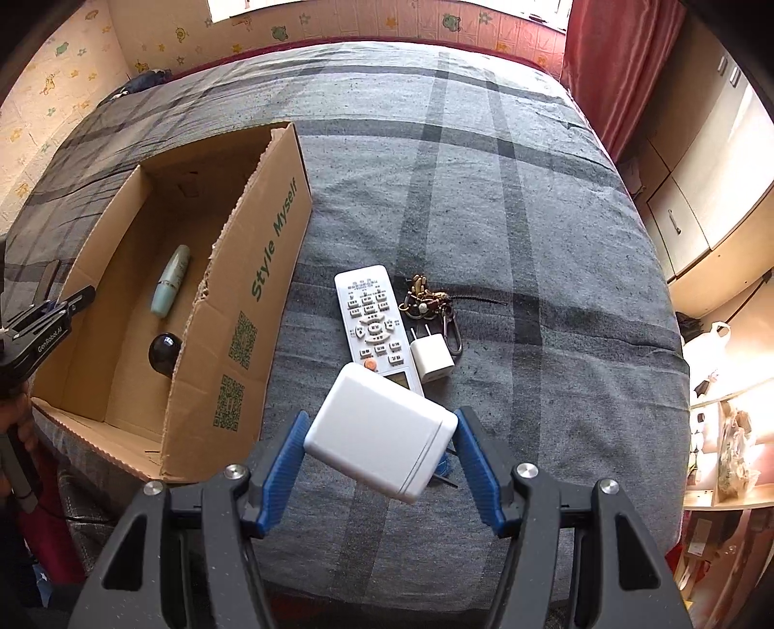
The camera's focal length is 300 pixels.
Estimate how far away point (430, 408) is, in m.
0.105
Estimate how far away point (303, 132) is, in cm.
37.6
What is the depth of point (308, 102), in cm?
42.0
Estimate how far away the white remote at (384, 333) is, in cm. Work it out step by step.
Physical size ≈ 4.6 cm
Edge pixels: (349, 344), (404, 328)
Size in pixels = √((404 - 349)² + (344 - 328)²) = 57 px
Distance = focal length · physical size / size in pixels = 300 · 4.6 / 57 = 24.2 cm
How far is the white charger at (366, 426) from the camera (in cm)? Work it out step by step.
Physical size ≈ 4.7 cm
Edge pixels: (322, 403), (438, 463)
Size in pixels = √((438 - 322)² + (463 - 403)²) = 131 px
Distance = focal length · physical size / size in pixels = 300 · 4.7 / 131 = 10.8 cm
